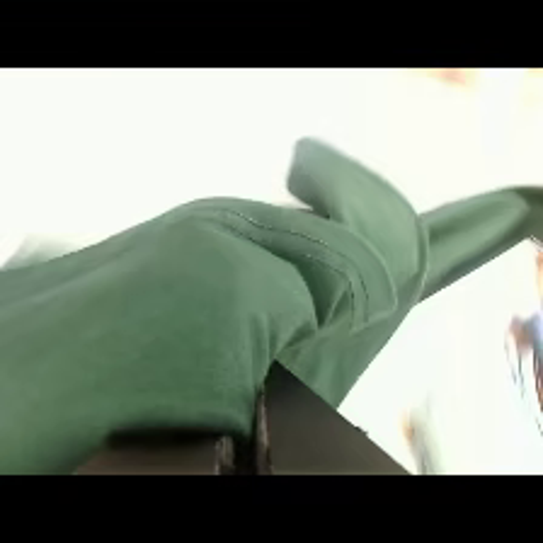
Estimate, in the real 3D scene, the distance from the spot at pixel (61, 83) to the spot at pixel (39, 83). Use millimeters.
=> approximately 18 millimeters
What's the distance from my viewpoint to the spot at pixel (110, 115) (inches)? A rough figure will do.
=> approximately 20 inches
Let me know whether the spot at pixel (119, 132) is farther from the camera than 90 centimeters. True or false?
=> false
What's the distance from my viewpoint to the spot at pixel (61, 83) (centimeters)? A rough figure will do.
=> approximately 48 centimeters
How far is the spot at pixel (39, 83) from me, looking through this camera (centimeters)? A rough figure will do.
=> approximately 47 centimeters
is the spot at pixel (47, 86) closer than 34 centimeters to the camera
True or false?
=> false
